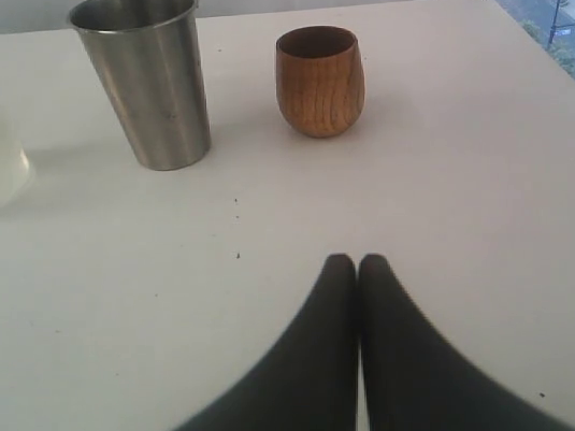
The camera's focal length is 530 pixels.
Should a gripper that must stay clear of the brown cup avoid moving left from the steel tumbler, as seen by the camera? -> no
If I put my fingers on the left side of the brown cup, from the camera's view, are they between the brown cup and the steel tumbler? -> yes
